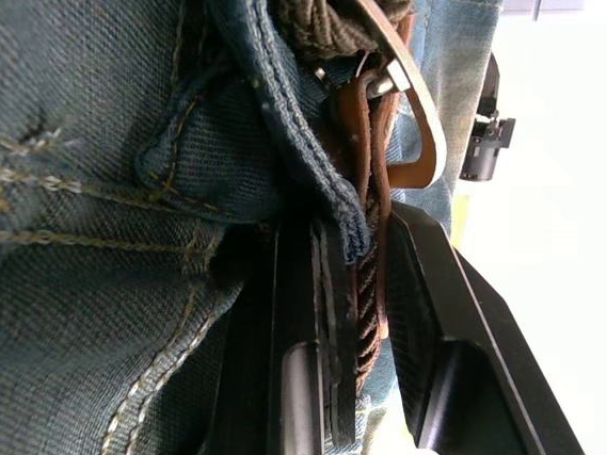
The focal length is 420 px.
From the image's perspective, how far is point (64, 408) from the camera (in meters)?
0.064

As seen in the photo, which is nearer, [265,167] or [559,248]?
[265,167]

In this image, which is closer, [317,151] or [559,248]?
[317,151]

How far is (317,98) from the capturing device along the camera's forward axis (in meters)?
0.084

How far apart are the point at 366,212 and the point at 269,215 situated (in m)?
0.019

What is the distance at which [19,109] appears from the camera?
56mm

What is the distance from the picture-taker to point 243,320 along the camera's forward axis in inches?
2.52

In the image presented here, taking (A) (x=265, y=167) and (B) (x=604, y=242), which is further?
(B) (x=604, y=242)

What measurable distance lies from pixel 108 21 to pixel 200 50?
0.014 m

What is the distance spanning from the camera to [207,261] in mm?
83

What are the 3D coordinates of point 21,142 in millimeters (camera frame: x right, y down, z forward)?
(-38, -12, 57)

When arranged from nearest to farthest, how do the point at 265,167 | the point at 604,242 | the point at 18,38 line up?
the point at 18,38 → the point at 265,167 → the point at 604,242

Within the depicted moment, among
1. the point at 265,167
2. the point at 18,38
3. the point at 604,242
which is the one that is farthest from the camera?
the point at 604,242

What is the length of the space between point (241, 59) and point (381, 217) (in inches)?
1.53

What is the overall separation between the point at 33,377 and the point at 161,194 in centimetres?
3.3

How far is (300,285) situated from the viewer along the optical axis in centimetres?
6.6

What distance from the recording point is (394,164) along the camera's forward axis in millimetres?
100

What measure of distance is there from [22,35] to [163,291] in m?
0.043

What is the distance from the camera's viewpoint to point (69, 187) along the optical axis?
6.2 cm

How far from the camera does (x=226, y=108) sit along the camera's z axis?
74mm

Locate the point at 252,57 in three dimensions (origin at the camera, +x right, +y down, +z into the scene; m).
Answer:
(-0.008, -0.026, 0.065)

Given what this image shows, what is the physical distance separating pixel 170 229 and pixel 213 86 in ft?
0.085

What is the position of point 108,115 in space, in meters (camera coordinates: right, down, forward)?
(-0.030, -0.017, 0.065)
